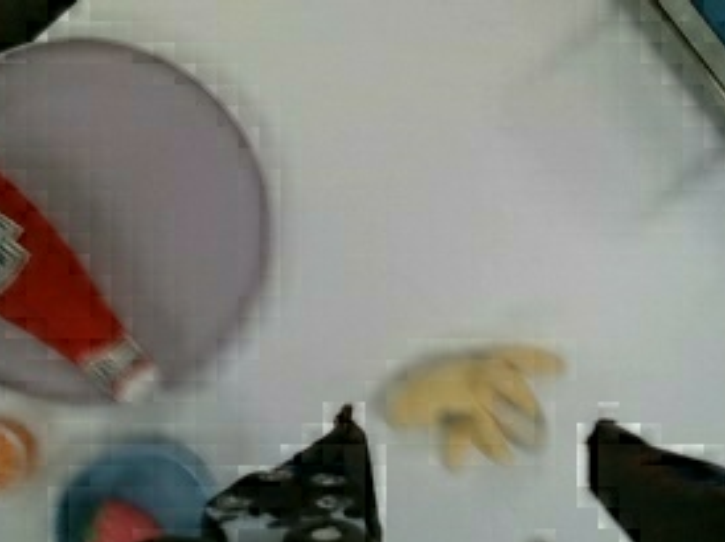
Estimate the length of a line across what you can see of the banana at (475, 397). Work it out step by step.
Actual size ≈ 8.0 cm
Endpoints: (465, 354), (492, 462)
Size in pixels = sqrt((492 - 465)^2 + (462 - 354)^2) = 111 px
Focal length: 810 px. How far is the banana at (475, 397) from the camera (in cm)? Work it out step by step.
Distance = focal length * actual size / size in pixels = 810 * 8.0 / 111 = 58.4 cm
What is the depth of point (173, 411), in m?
0.60
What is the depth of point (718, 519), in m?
0.13
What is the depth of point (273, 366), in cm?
59.4
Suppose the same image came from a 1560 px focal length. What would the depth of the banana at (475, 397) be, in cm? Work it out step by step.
Distance = focal length * actual size / size in pixels = 1560 * 8.0 / 111 = 112.4 cm
